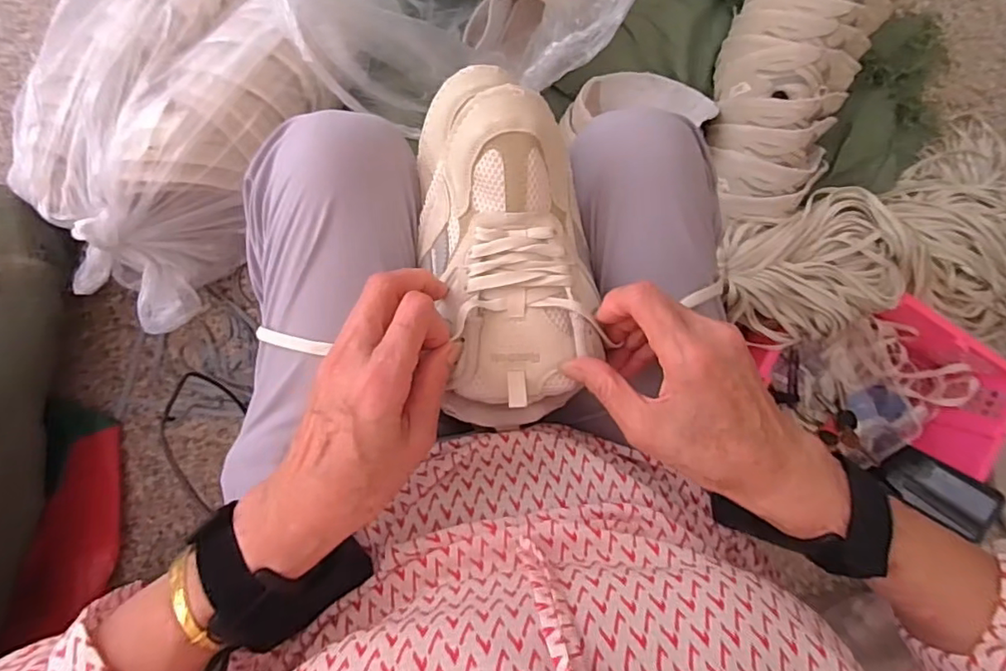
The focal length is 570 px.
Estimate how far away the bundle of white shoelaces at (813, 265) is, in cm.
74.6
